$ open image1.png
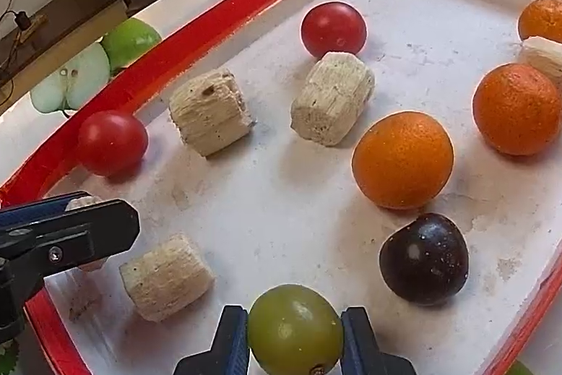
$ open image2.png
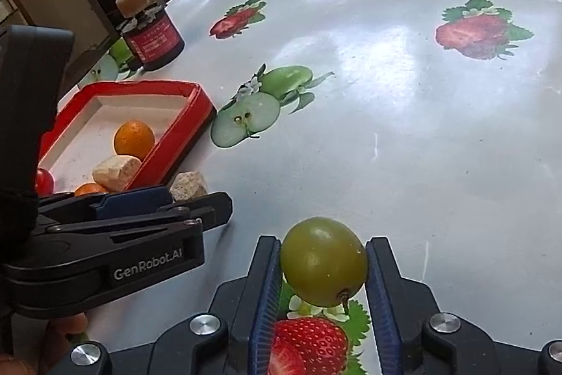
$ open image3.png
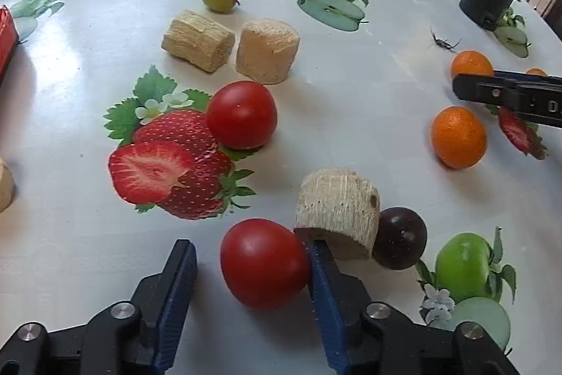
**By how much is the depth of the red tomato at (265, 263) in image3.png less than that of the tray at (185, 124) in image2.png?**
0.179 metres.

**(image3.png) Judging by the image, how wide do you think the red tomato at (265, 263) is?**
Approx. 0.030 metres.

